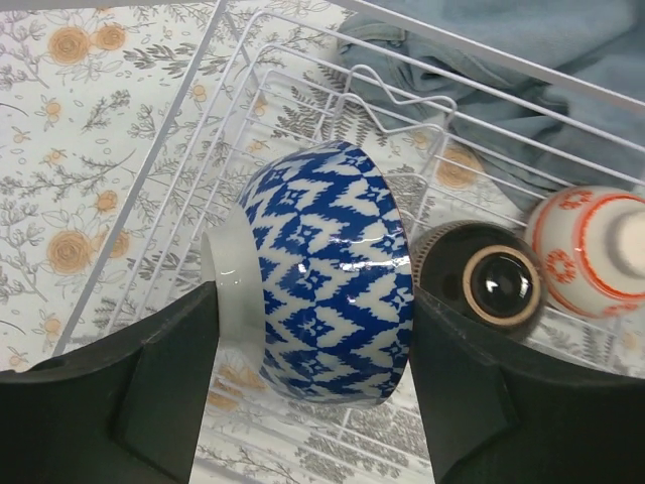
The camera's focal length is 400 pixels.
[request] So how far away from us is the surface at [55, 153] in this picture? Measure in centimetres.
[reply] Approximately 36.4 cm.
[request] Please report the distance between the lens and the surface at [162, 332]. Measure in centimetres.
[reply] Approximately 9.5 cm.
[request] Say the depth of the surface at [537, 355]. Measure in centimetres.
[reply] Approximately 8.3 cm.
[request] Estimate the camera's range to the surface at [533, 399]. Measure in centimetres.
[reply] Approximately 6.1 cm.
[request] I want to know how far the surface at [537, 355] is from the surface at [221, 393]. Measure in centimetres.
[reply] Approximately 29.9 cm.
